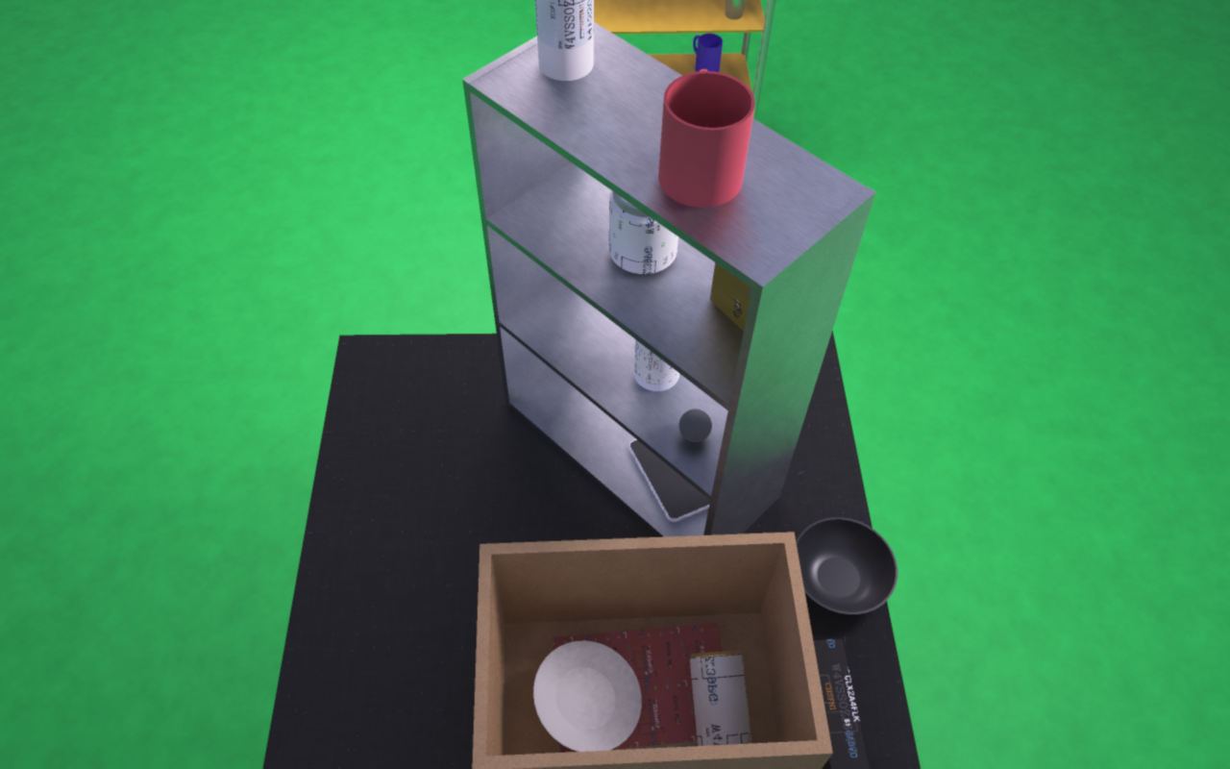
1. Is pixel (527, 379) nearer the camera than the plate at (587, 696) is? Format: JSON
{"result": false}
2. Distance, the plate at (587, 696) to the can at (720, 698) (metres)? Format: JSON
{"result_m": 0.17}
3. Distance of the can at (720, 698) from the lens (metres)? Format: JSON
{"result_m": 1.18}
4. The bowl at (846, 565) is how far from the camera (metres)? Format: JSON
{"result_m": 1.39}
5. Report the depth difference of pixel (872, 434) with respect to the ball at (695, 425). Give it in metres. Format: JSON
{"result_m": 1.18}
6. Pixel (623, 760) vs pixel (112, 281): is the first one nearer the camera? Format: JSON
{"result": true}
7. Does pixel (195, 166) lie farther from the camera than pixel (586, 183)? Format: JSON
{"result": true}
8. What distance is there between the bowl at (846, 565) and the ball at (695, 425) (metres)? Format: JSON
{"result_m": 0.35}
